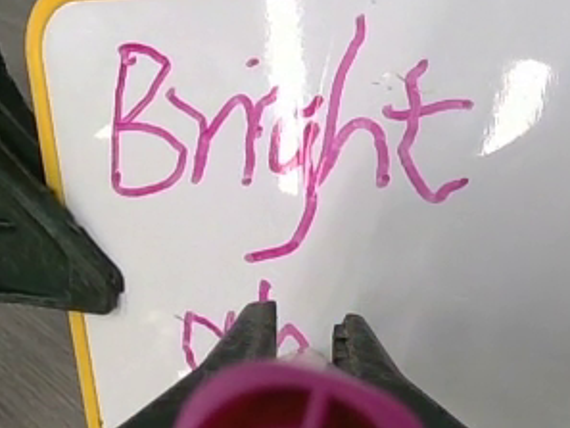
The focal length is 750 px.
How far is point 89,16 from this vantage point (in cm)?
19.9

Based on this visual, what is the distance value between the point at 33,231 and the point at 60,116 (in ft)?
0.110

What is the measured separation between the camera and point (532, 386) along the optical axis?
0.162 metres

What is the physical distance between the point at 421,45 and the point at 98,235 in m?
0.111

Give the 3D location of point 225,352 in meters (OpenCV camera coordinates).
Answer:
(-0.009, 0.022, 0.117)

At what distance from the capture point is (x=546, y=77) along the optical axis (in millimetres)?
147

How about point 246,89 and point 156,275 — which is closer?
point 246,89

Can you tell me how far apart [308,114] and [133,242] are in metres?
0.068

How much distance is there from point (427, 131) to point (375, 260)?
0.109 feet

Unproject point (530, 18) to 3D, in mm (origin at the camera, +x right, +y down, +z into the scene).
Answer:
(48, -38, 146)

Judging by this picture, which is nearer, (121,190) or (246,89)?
(246,89)

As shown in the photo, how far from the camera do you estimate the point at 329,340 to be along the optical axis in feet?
0.615

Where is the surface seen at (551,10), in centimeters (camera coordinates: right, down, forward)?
(5.1, -3.9, 14.3)

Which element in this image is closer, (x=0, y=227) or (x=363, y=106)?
(x=363, y=106)

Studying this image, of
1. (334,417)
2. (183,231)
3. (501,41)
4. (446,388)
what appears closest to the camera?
(334,417)

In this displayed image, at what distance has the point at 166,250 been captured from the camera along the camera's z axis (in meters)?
0.208

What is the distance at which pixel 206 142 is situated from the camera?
191mm

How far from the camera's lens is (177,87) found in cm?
19.1

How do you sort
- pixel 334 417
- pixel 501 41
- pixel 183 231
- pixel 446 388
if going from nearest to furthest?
pixel 334 417, pixel 501 41, pixel 446 388, pixel 183 231

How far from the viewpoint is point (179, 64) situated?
18.9 centimetres

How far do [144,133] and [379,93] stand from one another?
0.222 ft

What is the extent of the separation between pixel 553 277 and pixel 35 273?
0.145 metres

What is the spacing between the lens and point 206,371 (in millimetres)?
107
